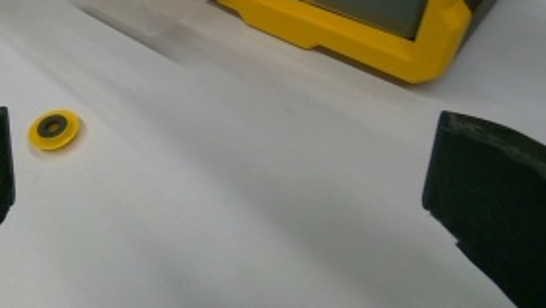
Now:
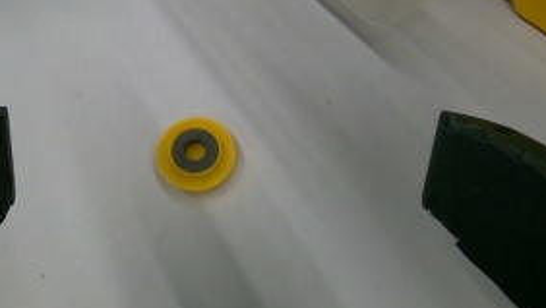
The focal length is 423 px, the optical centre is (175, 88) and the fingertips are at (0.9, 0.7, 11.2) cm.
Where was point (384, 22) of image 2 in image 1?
[154, 31]
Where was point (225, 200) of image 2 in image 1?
[75, 152]
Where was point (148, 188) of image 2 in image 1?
[21, 153]
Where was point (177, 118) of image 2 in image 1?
[42, 112]
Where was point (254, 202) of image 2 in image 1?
[94, 148]
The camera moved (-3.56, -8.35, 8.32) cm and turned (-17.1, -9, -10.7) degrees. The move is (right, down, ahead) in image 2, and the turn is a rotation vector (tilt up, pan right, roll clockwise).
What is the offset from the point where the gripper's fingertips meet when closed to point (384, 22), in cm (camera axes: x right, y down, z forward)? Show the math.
Same point in image 1: (154, 31)
Lens distortion: small
With the camera's turn undone = (154, 31) rotated by (17.1, 9, 10.7) degrees = (247, -104)
Disparity in x = 247 - 384 = -137 px
Pixels from centre = 247 - 175 = 72 px
Depth = (focal length · move right - pixels from centre · move ahead) / disparity = (423 · (-3.56) - 72 · 8.32) / (-137) = (-1505.88 - 599.04) / (-137) = -2104.92 / (-137) = 15.4 cm
Right of the camera = (x - centre x) · depth / focal length = (384 - 175) · 15.4 / 423 = 7.6 cm
Down from the camera = (y - centre y) · depth / focal length = (22 - 88) · 15.4 / 423 = -2.4 cm
Offset = (right, down, depth) - fingertips = (7.6, -2.4, 15.4) - (0.9, 0.7, 11.2) = (6.7, -3.1, 4.2) cm
Would the fingertips close on that exact spot? no
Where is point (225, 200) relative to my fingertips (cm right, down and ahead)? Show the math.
Same point in image 1: (75, 152)
Lens distortion: small
With the camera's turn undone = (75, 152) rotated by (17.1, 9, 10.7) degrees = (145, 12)
Disparity in y = 12 - 200 = -188 px
Pixels from centre = 12 - 88 = -76 px
Depth = (focal length · move down - pixels from centre · move ahead) / disparity = (423 · (-8.35) - (-76) · 8.32) / (-188) = (-3532.05 - (-632.32)) / (-188) = -2899.73 / (-188) = 15.4 cm
Right of the camera = (x - centre x) · depth / focal length = (225 - 175) · 15.4 / 423 = 1.8 cm
Down from the camera = (y - centre y) · depth / focal length = (200 - 88) · 15.4 / 423 = 4.1 cm
Offset = (right, down, depth) - fingertips = (1.8, 4.1, 15.4) - (0.9, 0.7, 11.2) = (0.9, 3.4, 4.2) cm
Would the fingertips close on that exact spot? no
